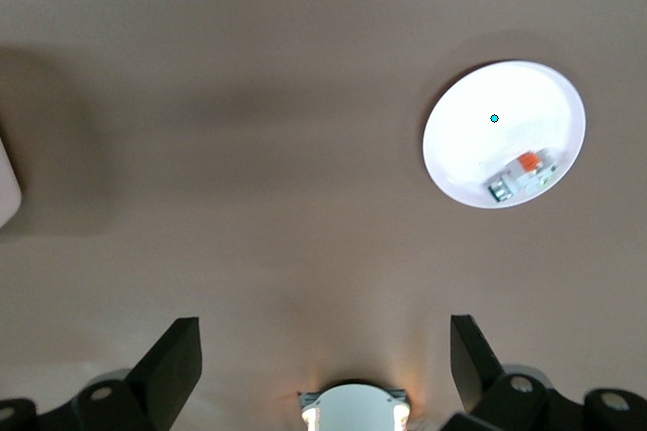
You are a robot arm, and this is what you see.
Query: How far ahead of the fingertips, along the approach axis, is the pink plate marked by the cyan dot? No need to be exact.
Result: roughly 34 cm
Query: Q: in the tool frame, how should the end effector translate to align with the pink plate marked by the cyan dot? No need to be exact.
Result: right: 18 cm / up: 8 cm
